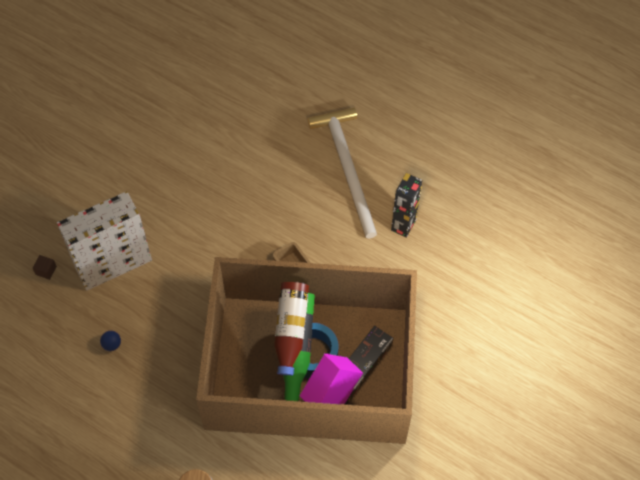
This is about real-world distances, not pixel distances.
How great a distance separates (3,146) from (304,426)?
968 mm

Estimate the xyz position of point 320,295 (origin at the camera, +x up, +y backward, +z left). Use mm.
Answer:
(-114, -2367, -1)

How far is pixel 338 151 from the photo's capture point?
256.9 centimetres

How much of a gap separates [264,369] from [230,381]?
73 mm

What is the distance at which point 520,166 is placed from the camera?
257.2 centimetres

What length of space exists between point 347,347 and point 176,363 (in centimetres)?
35.1

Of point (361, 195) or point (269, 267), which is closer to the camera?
point (269, 267)

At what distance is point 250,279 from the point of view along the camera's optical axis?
232.4 centimetres

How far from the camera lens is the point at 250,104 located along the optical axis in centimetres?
264.9

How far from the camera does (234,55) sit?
271.6 centimetres

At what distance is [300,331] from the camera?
2.196 m

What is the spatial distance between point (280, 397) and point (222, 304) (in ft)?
0.743

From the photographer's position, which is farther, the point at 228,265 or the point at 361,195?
the point at 361,195

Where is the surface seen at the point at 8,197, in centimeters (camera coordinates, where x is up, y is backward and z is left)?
(9.4, -253.0, 68.6)

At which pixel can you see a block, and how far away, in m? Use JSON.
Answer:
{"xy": [331, 381], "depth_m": 2.170}

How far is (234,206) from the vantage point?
2.521m

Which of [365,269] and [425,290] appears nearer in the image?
[365,269]

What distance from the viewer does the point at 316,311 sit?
2399 mm
